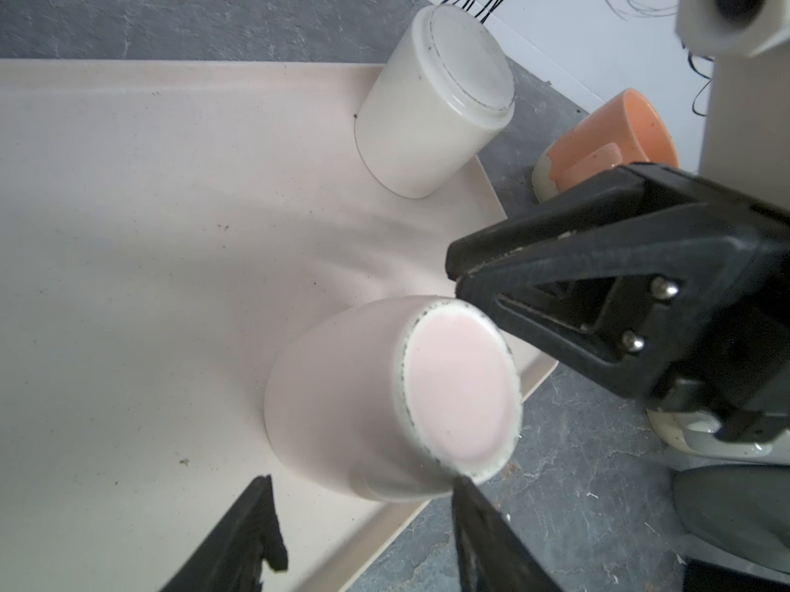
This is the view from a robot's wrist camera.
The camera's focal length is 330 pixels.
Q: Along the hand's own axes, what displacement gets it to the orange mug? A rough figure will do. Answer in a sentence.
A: For the tool tip to get to the orange mug, move it 22 centimeters right, 8 centimeters up and 24 centimeters forward.
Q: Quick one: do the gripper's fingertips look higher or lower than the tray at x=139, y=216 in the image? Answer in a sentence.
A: In the image, the gripper's fingertips appear lower than the tray at x=139, y=216.
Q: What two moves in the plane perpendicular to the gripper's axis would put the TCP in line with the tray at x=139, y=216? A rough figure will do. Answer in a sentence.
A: In the gripper's frame, pointing the fingers straight at the tray at x=139, y=216 calls for a shift of 11 centimeters left and 5 centimeters up.
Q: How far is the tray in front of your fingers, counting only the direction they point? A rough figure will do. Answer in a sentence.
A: The approach depth from the fingertips to the tray is about 11 centimeters.
